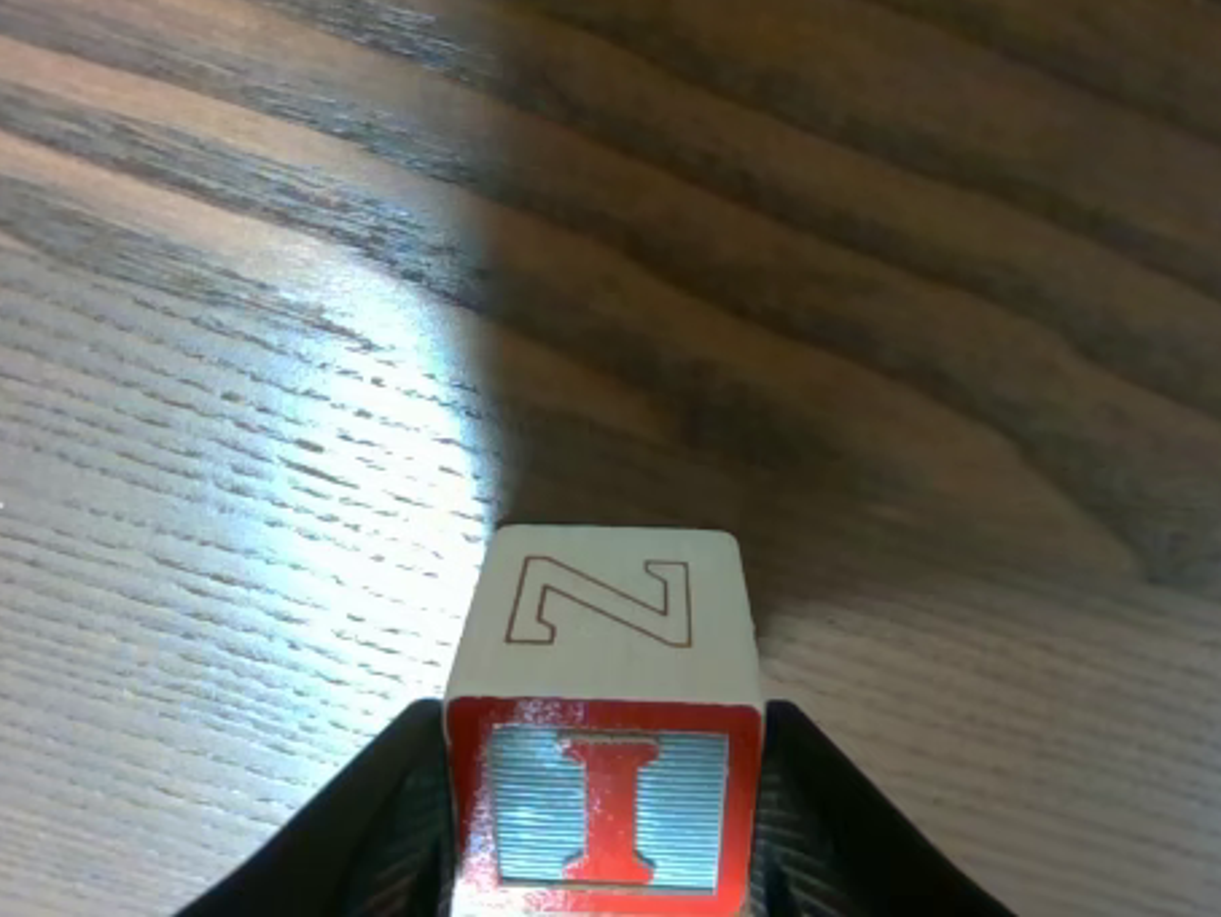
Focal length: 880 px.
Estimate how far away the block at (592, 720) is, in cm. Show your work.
Real size ~ 2.9 cm
Opposite edges: (447, 720), (759, 720)
Size in pixels = 759 - 447 = 312 px
Distance from the camera = focal length * real size / size in pixels = 880 * 2.9 / 312 = 8.2 cm
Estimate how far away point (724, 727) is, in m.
0.08
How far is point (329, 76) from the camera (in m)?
0.09
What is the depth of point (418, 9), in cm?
8.2
